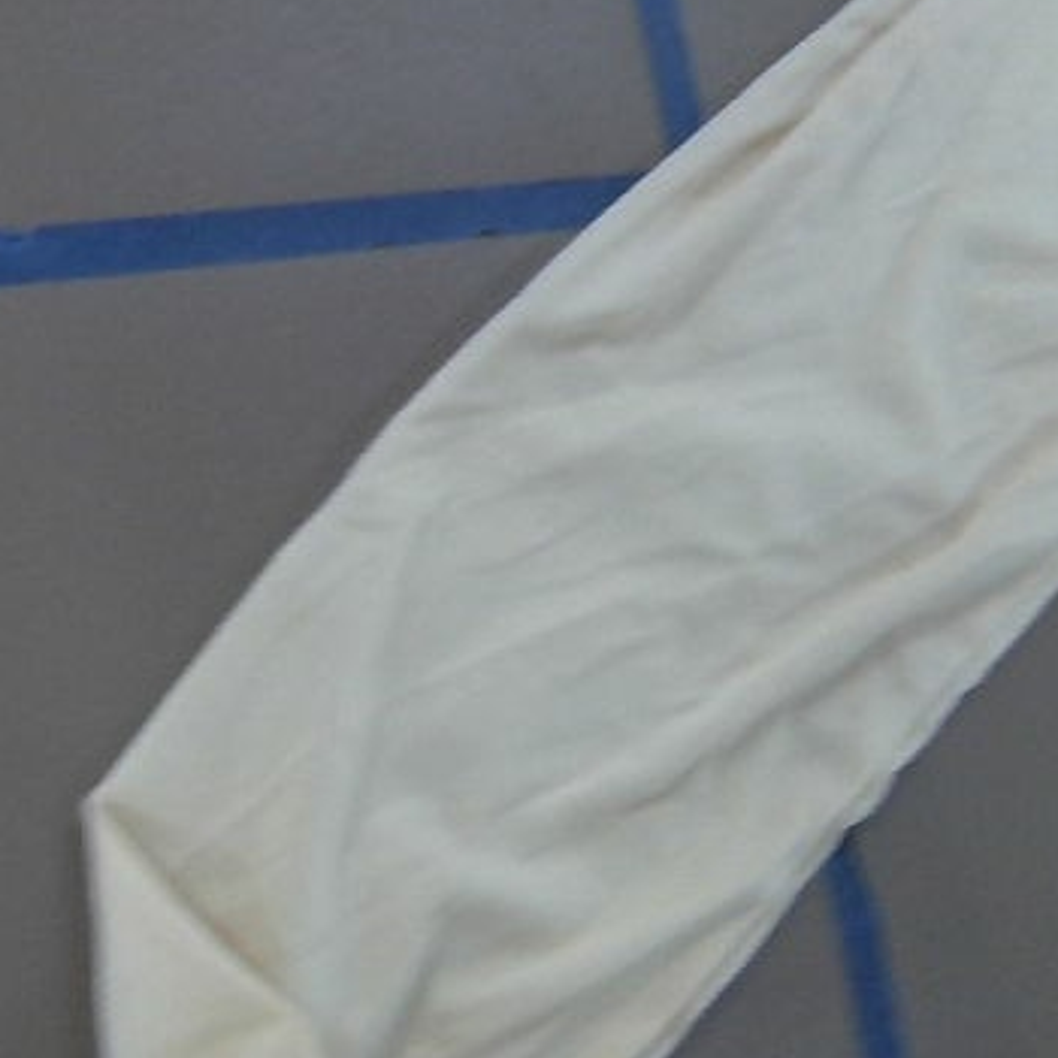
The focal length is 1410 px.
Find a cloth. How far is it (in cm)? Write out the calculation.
Location: (633, 609)
Edges: (408, 399), (887, 784)
Apparent size = √((887 − 408)² + (784 − 399)²) = 615 px
Real size ≈ 12.0 cm
Distance from the camera = focal length × real size ÷ apparent size = 1410 × 12.0 ÷ 615 = 27.5 cm
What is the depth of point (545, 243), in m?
0.273
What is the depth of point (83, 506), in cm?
23.8
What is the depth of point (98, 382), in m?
0.241
